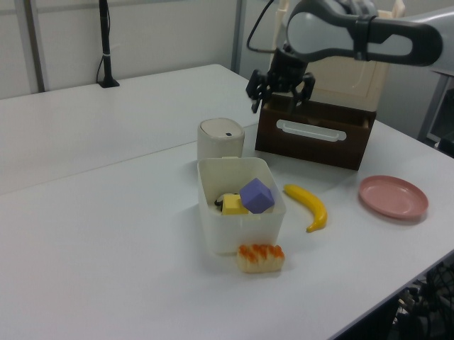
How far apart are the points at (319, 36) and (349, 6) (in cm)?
8.9
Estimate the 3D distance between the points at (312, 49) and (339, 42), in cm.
4.8
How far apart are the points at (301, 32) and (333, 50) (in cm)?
6.1
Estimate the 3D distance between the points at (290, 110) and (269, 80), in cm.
11.8
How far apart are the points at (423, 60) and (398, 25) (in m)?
0.06
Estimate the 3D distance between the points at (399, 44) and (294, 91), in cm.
35.0
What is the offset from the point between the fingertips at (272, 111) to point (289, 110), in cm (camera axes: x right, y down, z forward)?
4.2, -0.5, 1.3
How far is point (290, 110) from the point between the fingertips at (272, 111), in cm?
4.5
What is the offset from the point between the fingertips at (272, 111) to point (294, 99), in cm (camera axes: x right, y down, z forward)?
5.0, -2.6, -1.1
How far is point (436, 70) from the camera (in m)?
0.64
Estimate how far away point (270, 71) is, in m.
0.93
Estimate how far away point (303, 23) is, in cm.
70.2
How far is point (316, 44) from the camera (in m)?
0.70
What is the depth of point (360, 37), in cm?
65.5
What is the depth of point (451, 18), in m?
0.60
